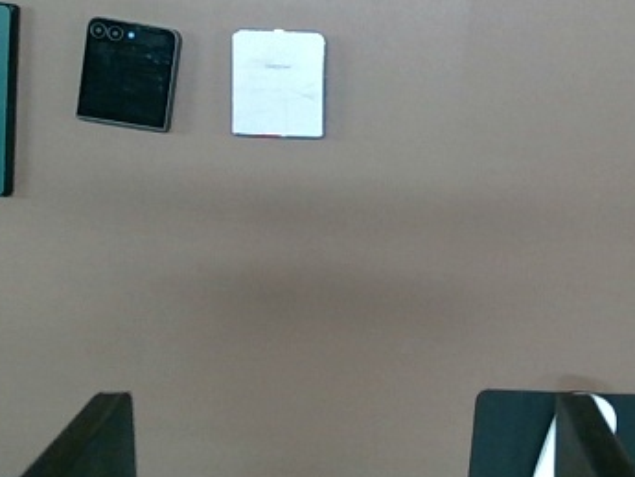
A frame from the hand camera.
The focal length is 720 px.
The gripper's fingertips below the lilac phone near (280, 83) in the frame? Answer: Yes.
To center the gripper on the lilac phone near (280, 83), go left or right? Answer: Left, no doubt.
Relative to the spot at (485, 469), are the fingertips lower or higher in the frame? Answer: In the frame, the fingertips appear higher than the spot at (485, 469).
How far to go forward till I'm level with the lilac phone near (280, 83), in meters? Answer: I'd say 0.426 meters.
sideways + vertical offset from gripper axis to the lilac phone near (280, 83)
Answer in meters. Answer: Move the gripper 0.080 meters left and 0.072 meters up.
